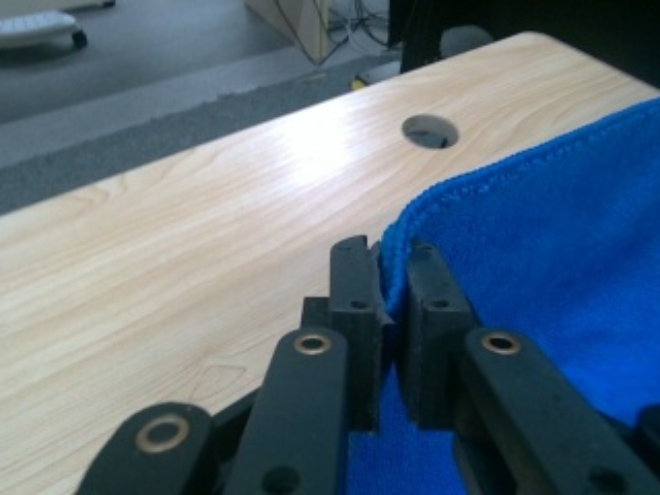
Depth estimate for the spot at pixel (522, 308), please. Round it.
The spot at pixel (522, 308) sits 21 centimeters from the camera.
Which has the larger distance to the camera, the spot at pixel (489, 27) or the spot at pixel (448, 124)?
Of the two, the spot at pixel (489, 27) and the spot at pixel (448, 124), the farther is the spot at pixel (489, 27).
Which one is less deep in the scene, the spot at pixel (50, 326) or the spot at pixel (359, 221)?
Of the spot at pixel (50, 326) and the spot at pixel (359, 221), the shallower in depth is the spot at pixel (50, 326).
